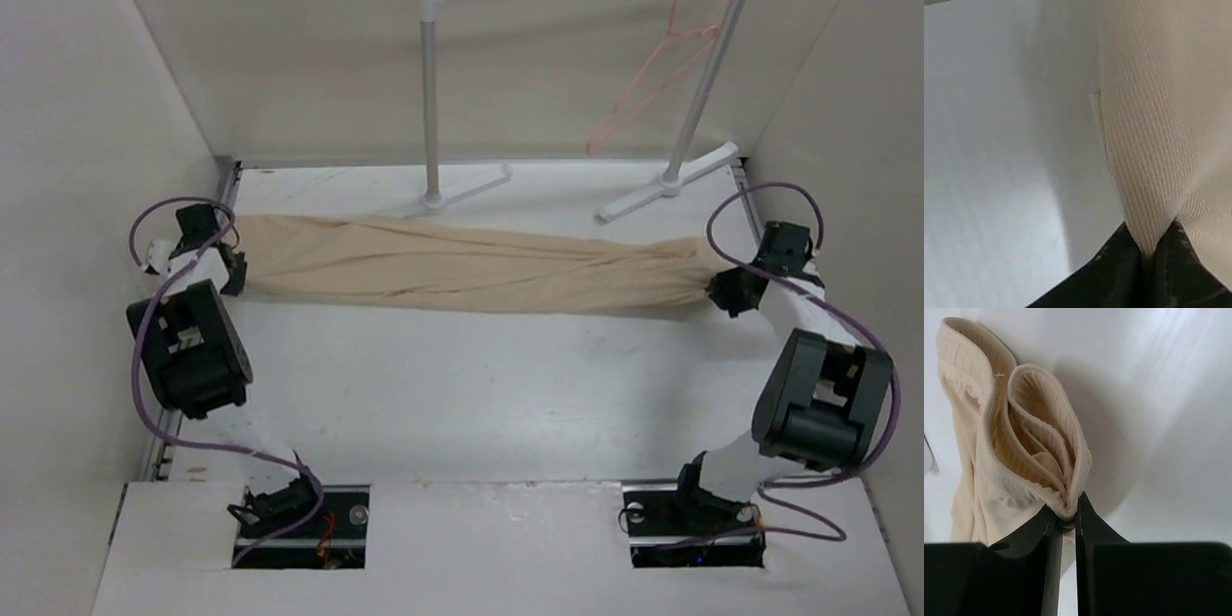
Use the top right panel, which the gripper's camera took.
> what depth is the point at (1196, 83) at
Use millimetres.
I'd say 141 millimeters.
> distance camera the point at (1082, 79)
Use millimetres.
Maybe 167 millimeters.
> Guess how far the point at (1153, 209) is from the lens. Use millimetres.
Somewhere near 132 millimeters.
> Tell me the distance between the camera and the point at (1021, 301). Use millimetres.
About 188 millimeters.
> Camera distance of the point at (1013, 35)? Use millimetres.
About 159 millimeters from the camera.
> Along the viewing direction, how far away is the point at (937, 133)? Use millimetres.
The depth is 163 millimeters.
